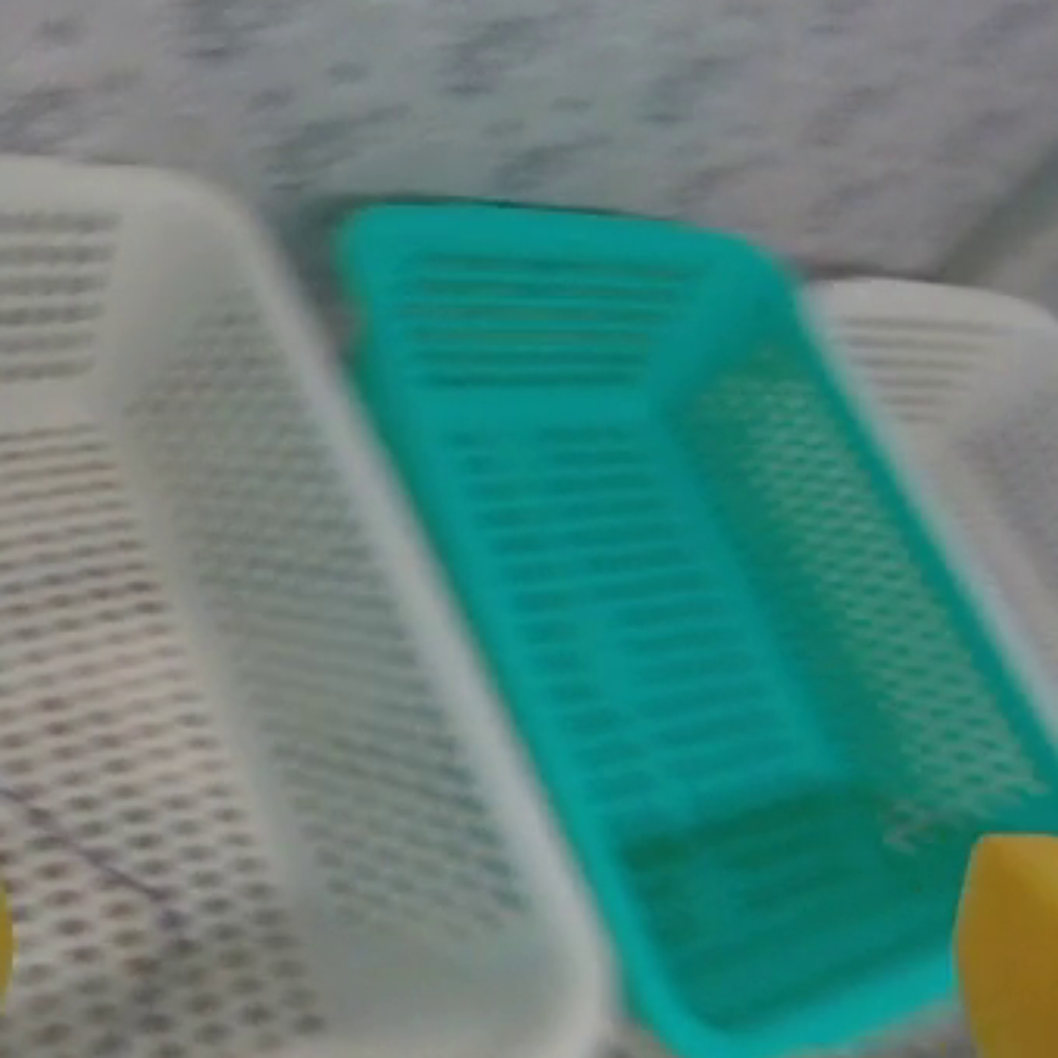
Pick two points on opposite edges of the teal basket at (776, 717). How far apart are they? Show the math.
Physical size ≈ 35.8 cm
Edges: (561, 213), (914, 1013)
Size in the image = √((914 - 561)² + (1013 - 213)²) = 874 px
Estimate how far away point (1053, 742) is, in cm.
51.0
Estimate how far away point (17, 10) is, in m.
0.42
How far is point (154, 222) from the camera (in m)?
0.47
